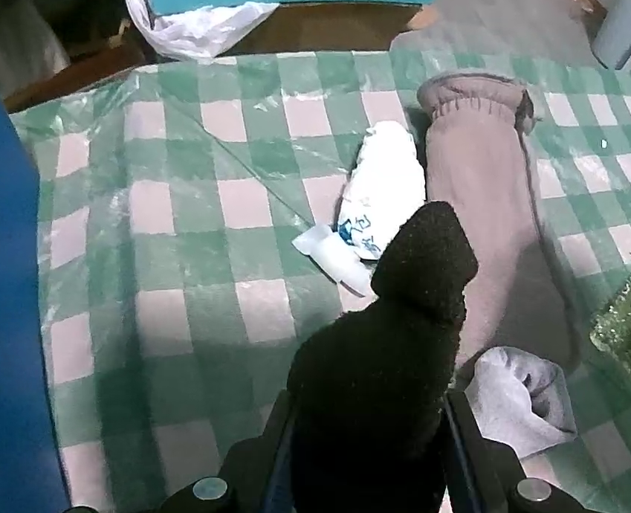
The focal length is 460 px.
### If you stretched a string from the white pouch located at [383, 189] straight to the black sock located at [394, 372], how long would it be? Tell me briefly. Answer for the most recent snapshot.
approx 17.6 cm

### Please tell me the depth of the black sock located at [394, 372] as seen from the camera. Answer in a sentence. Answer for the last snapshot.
It's 9.4 cm away.

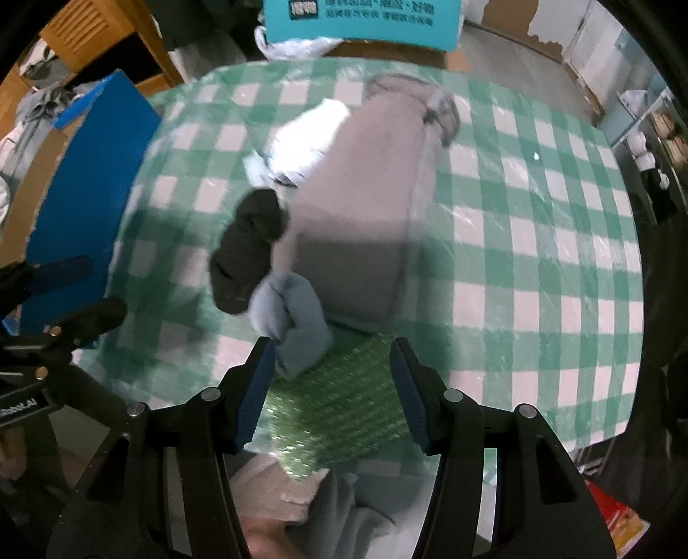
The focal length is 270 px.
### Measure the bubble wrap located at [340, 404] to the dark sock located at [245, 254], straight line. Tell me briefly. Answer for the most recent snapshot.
About 11.6 cm apart.

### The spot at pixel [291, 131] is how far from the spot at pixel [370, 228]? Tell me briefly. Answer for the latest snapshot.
Around 10.8 cm, point to point.

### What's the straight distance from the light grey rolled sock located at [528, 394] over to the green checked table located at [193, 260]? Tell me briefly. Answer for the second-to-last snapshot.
18.9 cm or so.

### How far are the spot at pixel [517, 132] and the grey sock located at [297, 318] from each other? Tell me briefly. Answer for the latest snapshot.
About 29.9 cm, straight-line.

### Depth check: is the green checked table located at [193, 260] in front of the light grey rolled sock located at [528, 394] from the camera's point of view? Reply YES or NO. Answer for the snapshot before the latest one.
NO

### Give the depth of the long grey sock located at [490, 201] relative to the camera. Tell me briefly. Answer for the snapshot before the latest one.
Around 25.3 cm.

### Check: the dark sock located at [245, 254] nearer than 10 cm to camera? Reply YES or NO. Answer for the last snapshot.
NO

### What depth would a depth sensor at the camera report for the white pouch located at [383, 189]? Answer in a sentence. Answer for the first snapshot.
The white pouch located at [383, 189] sits about 25.7 cm away.

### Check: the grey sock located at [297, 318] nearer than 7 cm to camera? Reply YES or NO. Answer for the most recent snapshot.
NO

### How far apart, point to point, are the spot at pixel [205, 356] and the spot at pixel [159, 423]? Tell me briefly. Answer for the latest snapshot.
About 13.5 cm apart.

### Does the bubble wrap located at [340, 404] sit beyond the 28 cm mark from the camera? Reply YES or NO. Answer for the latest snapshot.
NO

